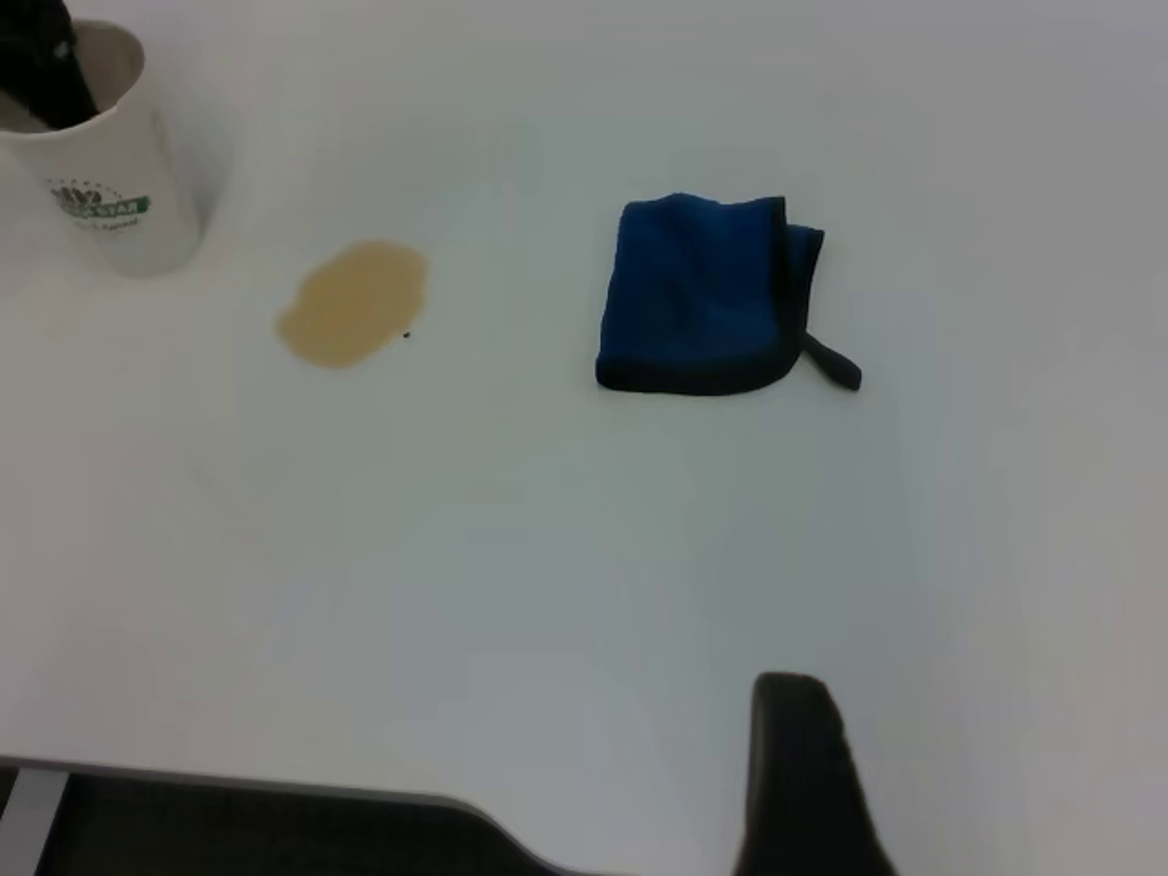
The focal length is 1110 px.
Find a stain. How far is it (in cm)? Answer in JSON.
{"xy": [354, 302], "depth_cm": 62.2}
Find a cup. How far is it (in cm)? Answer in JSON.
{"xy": [108, 183], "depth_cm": 57.8}
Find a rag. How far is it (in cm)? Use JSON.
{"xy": [703, 291], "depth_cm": 59.1}
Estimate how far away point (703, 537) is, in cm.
52.6
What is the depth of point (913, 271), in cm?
60.7
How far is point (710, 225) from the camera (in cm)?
61.1
